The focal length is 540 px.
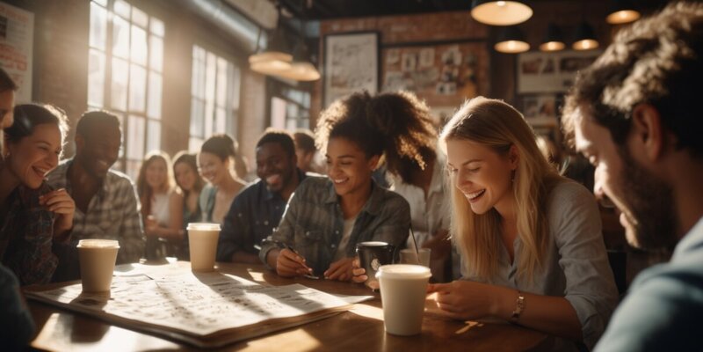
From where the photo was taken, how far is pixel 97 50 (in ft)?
12.5

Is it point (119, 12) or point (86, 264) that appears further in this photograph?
point (119, 12)

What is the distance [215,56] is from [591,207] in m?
5.24

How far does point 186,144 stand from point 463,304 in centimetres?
459

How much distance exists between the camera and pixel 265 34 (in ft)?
21.0

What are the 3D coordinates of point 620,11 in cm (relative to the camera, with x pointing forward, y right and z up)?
(467, 232, 141)

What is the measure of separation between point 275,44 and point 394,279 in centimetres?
378

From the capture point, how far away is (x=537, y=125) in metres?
6.46

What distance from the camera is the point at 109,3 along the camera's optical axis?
360cm

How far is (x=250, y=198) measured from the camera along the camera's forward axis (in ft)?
9.53

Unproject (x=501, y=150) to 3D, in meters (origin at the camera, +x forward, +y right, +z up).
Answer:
(1.58, 0.44, 0.07)

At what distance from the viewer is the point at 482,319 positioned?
1.27 m

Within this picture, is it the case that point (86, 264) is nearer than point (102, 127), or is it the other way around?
point (86, 264)

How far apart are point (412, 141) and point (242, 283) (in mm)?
1326

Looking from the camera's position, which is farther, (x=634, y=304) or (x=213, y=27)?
(x=213, y=27)

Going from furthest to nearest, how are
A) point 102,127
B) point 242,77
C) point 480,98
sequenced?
point 242,77
point 102,127
point 480,98

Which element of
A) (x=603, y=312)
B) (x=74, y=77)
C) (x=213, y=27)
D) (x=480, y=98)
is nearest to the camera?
(x=603, y=312)

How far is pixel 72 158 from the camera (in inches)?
101

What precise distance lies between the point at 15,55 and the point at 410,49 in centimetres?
451

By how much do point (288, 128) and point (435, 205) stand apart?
488 centimetres

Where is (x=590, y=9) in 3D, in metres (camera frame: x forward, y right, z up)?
(6.31, 2.79, 1.94)

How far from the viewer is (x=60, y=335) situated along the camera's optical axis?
102cm

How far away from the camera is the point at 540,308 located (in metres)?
1.23
